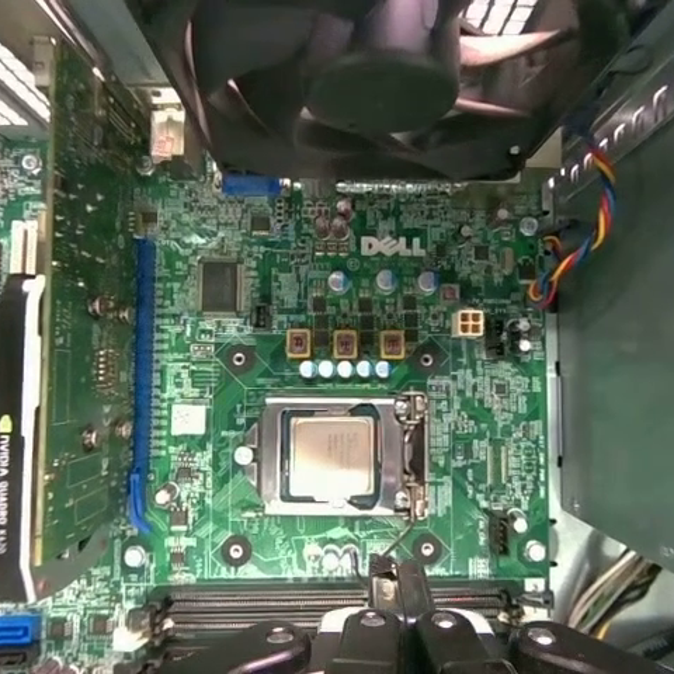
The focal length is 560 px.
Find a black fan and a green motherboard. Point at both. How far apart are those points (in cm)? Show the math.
Black fan: pixel (375, 70), depth ≈ 11.9 cm
Green motherboard: pixel (193, 423), depth ≈ 21.8 cm
Offset across the image ≈ 11.4 cm
Depth offset = 21.8 - 11.9 = 9.9 cm
Total distance = √(offset across the image² + depth offset²) = √(11.4² + 9.9²) = 15.1 cm
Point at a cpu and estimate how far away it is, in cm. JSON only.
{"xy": [333, 458], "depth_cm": 21.5}
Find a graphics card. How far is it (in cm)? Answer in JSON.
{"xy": [9, 407], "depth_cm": 14.9}
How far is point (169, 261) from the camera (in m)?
0.223
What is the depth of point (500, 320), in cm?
21.9
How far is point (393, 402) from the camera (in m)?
0.220
